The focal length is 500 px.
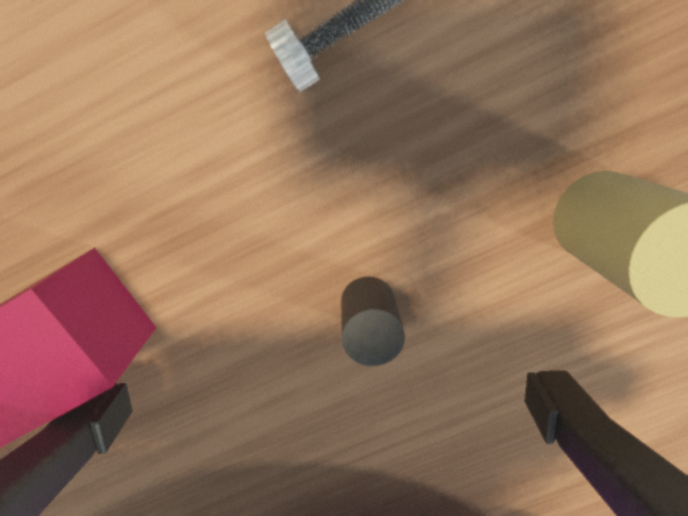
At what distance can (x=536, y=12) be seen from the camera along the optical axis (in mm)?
116

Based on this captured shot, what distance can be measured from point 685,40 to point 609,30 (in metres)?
0.019

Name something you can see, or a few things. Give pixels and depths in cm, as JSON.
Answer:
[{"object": "cap", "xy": [371, 321], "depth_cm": 11.7}, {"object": "bolt", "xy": [324, 36], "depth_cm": 10.8}, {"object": "cylinder", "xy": [629, 237], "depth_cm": 9.9}]

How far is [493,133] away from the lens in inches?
4.92

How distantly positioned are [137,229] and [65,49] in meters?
0.045

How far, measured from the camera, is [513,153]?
127mm

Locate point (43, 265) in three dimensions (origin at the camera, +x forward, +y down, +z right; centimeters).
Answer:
(13.4, 0.2, -8.1)

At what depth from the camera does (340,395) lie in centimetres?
14.9

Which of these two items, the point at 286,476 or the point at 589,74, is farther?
the point at 286,476

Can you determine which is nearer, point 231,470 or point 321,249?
point 321,249

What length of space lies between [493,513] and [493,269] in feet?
0.283

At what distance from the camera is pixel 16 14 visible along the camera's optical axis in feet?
0.376

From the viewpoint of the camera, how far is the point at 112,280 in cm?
13.2

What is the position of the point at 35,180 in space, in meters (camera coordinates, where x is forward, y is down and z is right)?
(0.127, -0.020, -0.078)

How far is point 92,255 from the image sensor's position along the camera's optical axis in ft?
0.425

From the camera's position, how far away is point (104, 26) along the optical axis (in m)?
0.116

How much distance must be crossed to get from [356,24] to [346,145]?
28 mm
